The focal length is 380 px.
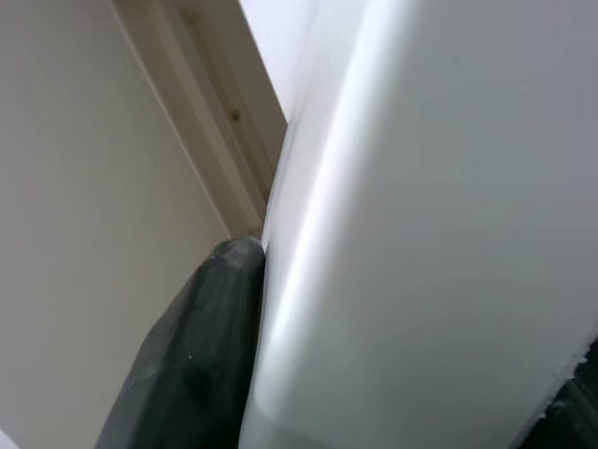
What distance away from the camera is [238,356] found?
5.9 centimetres

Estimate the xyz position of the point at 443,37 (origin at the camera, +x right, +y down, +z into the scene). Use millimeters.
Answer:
(16, -21, 43)

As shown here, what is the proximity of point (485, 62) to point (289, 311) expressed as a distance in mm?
41

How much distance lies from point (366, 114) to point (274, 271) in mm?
30

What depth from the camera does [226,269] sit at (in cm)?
6.9

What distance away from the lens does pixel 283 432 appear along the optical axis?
0.058 metres

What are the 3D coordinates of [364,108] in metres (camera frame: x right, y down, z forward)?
(0.008, -0.014, 0.047)

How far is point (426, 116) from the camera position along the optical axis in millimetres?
46

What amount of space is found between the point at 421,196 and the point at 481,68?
17 mm

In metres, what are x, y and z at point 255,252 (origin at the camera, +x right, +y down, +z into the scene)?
(-0.010, 0.006, 0.077)

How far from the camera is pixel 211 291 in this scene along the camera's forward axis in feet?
0.212

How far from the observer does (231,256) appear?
0.072 m

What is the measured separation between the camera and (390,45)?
4.5 cm

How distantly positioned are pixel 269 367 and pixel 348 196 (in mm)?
28

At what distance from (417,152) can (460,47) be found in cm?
1.3

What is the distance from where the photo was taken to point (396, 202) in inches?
1.99

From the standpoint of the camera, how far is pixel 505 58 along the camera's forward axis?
0.145ft
